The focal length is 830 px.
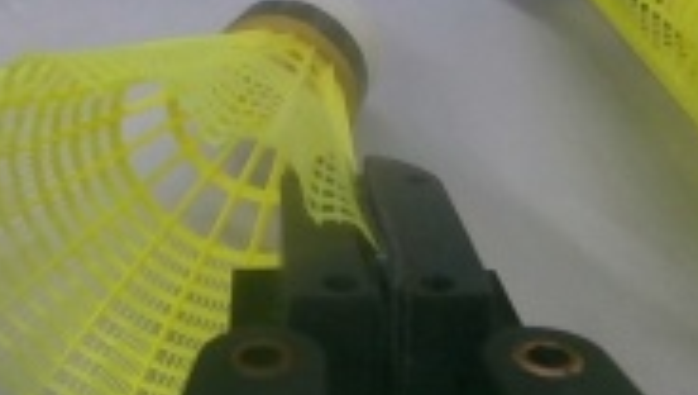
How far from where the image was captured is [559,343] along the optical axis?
7.5 cm

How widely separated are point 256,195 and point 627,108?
0.070 metres

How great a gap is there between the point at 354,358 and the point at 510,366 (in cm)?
1.5

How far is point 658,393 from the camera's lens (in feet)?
0.412

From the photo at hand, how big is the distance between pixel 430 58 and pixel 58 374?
0.303 feet

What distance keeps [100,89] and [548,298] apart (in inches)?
3.08

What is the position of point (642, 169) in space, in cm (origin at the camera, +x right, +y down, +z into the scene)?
(5.0, -0.5, 14.7)

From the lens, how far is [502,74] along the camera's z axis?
0.531 feet

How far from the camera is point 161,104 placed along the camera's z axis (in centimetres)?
15.2

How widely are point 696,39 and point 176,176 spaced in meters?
0.089

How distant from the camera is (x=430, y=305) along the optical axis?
0.255ft

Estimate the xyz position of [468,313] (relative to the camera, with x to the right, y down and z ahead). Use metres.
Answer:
(0.011, 0.011, 0.079)

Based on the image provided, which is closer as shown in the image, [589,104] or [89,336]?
[89,336]

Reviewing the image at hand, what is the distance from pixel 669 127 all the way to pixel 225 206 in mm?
80

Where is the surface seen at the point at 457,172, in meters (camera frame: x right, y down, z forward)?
(0.019, -0.005, 0.150)

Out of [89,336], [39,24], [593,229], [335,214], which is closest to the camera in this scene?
[335,214]

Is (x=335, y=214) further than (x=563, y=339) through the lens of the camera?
Yes

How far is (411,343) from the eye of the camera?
0.078 meters

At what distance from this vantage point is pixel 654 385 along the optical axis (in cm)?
12.6

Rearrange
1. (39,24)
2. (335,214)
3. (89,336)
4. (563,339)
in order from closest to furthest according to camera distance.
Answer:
(563,339) < (335,214) < (89,336) < (39,24)

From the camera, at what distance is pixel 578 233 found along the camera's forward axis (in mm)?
141

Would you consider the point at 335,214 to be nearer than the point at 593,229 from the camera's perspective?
Yes

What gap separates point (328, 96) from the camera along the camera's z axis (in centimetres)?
13.1
